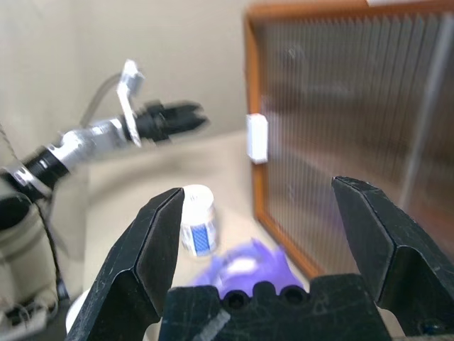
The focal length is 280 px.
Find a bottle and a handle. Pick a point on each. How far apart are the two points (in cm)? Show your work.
Bottle: at (195, 220), depth ≈ 35.5 cm
Handle: at (257, 138), depth ≈ 36.0 cm
Offset in the image plane ≈ 13.2 cm
Depth offset = 36.0 − 35.5 = 0.5 cm
Total distance = √(offset in the image plane² + depth offset²) = √(13.2² + 0.5²) = 13.2 cm
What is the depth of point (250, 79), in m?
0.350
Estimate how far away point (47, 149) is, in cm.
41.6
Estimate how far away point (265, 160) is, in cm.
37.6
